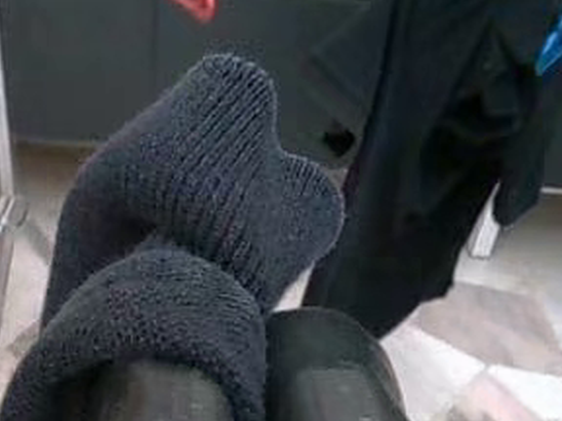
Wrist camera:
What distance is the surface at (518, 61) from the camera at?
Its depth is about 90.8 cm.
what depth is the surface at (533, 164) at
Somewhere near 103.8 cm.
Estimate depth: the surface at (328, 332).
Close to 8.8 cm.
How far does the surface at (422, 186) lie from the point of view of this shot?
About 99.0 cm from the camera.
